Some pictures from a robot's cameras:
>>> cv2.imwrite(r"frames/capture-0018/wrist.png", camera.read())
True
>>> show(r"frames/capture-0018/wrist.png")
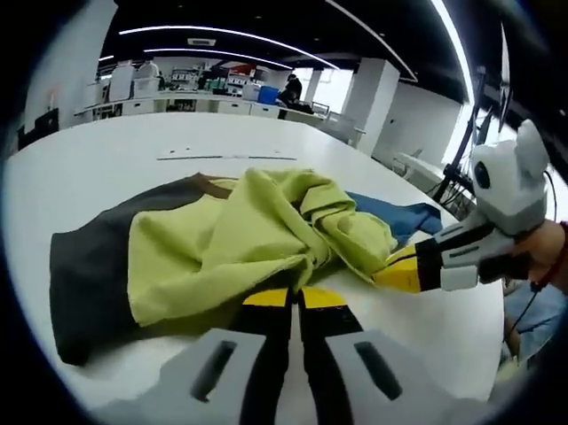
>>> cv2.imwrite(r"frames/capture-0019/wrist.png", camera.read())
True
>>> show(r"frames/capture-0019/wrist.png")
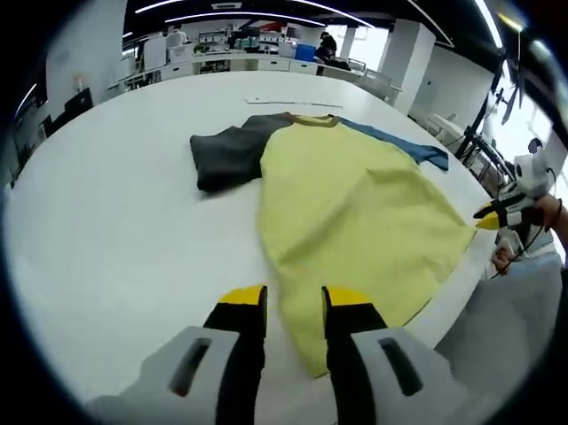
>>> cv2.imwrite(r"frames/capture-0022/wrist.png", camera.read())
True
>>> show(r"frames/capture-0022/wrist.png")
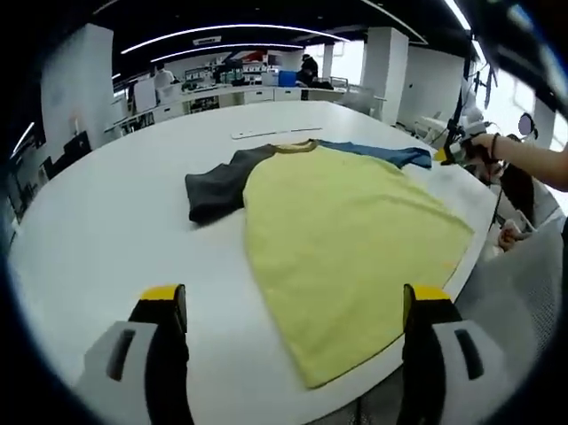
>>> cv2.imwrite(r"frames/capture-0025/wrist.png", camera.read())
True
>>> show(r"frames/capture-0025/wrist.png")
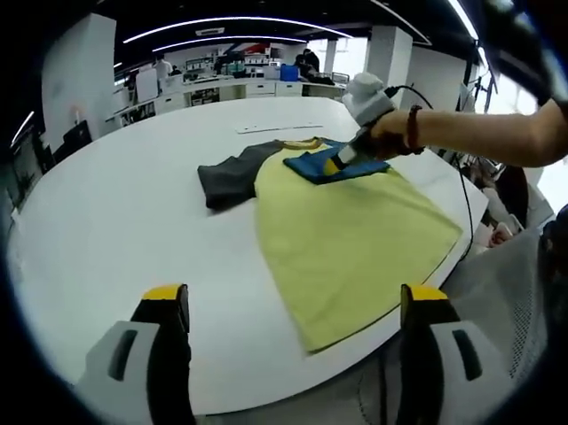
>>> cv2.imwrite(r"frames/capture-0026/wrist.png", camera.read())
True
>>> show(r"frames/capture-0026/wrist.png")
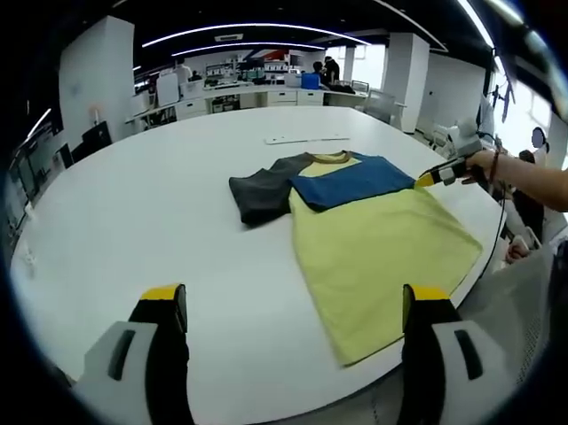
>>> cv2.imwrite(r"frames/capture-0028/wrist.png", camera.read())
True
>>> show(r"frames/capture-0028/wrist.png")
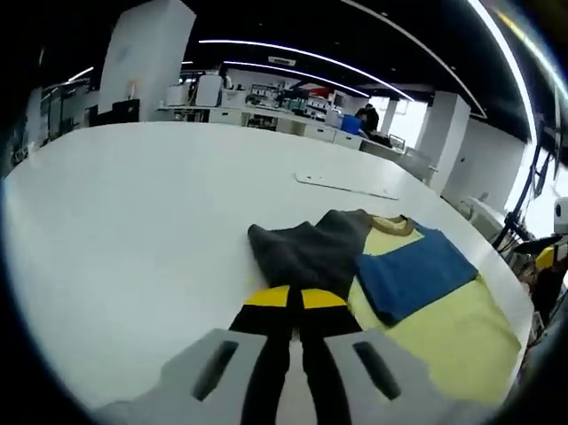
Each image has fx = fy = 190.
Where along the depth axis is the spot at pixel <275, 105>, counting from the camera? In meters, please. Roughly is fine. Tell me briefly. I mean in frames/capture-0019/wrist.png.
Somewhere near 0.4 m.
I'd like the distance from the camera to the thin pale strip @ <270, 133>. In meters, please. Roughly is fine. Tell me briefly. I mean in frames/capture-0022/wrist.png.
The depth is 0.5 m.
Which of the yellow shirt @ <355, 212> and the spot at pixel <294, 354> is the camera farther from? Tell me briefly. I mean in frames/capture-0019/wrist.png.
I'd go with the yellow shirt @ <355, 212>.
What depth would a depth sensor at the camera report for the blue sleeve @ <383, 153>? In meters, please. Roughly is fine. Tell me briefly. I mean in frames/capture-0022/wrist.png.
Somewhere near 0.4 m.
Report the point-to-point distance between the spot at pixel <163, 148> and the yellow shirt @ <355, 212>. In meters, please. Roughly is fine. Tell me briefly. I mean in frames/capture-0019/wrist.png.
Looks like 0.3 m.
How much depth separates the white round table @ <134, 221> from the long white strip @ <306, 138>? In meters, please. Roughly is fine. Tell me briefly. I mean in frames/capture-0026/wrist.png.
Approximately 0.3 m.
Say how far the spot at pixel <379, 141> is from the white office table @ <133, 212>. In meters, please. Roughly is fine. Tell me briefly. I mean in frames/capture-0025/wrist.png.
Approximately 0.4 m.
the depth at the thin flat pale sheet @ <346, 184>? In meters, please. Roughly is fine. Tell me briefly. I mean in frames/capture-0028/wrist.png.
Maybe 0.4 m.
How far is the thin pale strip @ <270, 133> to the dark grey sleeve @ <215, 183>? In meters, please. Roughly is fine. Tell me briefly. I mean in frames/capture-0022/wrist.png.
Looks like 0.3 m.
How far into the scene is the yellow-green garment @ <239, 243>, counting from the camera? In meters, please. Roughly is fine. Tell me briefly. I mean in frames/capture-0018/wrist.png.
Estimated at 0.1 m.
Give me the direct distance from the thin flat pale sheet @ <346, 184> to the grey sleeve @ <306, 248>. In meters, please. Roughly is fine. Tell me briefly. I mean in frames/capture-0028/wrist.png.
Looks like 0.3 m.
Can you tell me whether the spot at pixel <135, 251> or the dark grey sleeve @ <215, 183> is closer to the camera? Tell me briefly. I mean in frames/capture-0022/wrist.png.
The spot at pixel <135, 251> is nearer.
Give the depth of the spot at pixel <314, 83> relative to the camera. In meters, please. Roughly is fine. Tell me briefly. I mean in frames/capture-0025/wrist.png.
Roughly 2.3 m.
